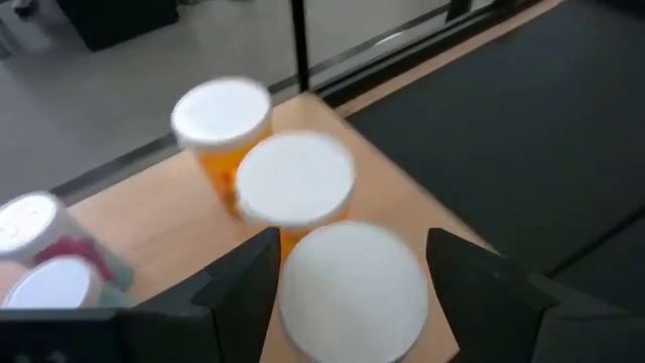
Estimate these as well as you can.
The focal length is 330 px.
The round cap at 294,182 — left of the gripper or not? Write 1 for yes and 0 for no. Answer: 1
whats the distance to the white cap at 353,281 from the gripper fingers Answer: 21 mm.
